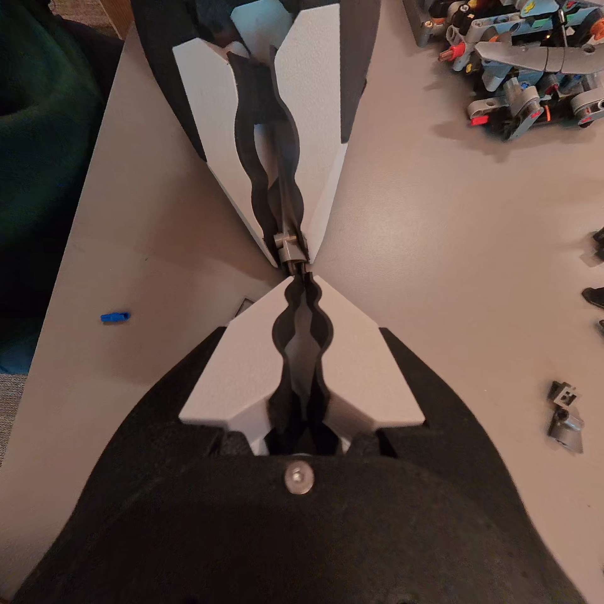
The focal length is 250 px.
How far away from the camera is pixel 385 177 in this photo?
16.9cm

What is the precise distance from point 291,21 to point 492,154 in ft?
0.480

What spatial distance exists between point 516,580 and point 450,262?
14.4 cm

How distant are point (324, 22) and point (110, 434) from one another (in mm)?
212

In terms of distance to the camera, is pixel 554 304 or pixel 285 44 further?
pixel 554 304

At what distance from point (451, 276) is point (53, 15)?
35.2 centimetres

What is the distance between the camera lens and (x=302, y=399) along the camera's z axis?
14.0 centimetres

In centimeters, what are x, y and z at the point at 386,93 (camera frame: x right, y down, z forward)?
(6.2, -15.2, 18.5)

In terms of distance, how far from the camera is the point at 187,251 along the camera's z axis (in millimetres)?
165

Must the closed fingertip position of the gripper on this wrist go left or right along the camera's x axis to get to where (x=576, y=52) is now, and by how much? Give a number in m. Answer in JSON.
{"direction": "right", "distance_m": 0.150}

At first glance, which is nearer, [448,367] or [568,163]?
[448,367]

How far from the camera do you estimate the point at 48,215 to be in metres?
0.168

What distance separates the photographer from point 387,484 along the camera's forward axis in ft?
0.159

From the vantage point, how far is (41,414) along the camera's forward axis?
0.145 m

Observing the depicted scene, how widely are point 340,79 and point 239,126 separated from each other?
0.047 m

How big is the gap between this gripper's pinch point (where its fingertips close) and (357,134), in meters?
0.113

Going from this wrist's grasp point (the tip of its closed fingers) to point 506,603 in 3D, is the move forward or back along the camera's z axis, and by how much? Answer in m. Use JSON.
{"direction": "back", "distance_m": 0.116}

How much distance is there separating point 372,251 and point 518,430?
0.122 m

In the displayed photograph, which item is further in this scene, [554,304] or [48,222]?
[48,222]

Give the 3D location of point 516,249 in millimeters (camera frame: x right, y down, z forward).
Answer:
(129, -32, 153)

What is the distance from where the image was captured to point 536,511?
12.2 centimetres

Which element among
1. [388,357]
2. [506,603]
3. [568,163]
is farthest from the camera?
[568,163]

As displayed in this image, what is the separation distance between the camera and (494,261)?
0.497 ft

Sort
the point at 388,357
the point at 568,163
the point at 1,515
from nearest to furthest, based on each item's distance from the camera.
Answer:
the point at 388,357, the point at 1,515, the point at 568,163

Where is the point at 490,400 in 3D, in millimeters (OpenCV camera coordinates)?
(100, 52, 134)

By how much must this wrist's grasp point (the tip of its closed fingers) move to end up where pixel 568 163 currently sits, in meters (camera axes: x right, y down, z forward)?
(0.171, -0.075, 0.011)

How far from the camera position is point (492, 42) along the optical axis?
5.64 inches
